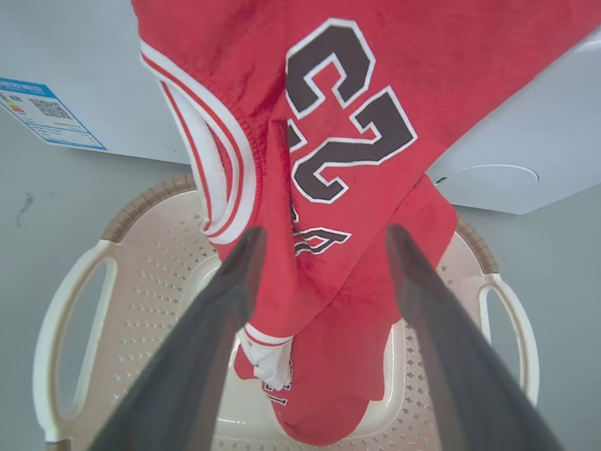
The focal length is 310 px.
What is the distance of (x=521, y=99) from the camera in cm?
19.9

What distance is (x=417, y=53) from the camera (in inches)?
6.09

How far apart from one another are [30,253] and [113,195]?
0.102 m

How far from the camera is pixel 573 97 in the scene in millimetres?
189

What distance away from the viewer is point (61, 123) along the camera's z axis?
0.331 metres

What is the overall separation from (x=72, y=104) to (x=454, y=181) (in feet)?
1.264

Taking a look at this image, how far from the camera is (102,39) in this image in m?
0.216

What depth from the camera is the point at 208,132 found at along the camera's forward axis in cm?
19.9

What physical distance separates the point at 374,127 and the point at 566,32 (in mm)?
110

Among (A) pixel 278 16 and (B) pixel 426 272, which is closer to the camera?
(B) pixel 426 272

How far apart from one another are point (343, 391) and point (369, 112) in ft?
0.843

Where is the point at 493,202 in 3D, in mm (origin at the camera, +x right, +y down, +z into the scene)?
(238, -29, 359)

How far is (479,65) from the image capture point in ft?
0.517

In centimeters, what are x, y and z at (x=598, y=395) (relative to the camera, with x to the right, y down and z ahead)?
(39.7, 23.0, 36.6)

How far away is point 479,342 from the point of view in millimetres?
62

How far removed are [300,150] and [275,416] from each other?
25.2cm

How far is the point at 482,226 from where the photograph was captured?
1.391 feet

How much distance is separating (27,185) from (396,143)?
41.9 cm

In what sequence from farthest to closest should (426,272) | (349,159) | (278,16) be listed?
(349,159) → (278,16) → (426,272)

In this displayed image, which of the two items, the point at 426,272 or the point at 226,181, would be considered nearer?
the point at 426,272

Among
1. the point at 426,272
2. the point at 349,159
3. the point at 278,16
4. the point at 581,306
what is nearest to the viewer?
the point at 426,272

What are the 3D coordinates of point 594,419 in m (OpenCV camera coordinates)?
(0.383, 0.256, 0.356)

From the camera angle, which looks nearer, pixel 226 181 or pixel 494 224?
pixel 226 181
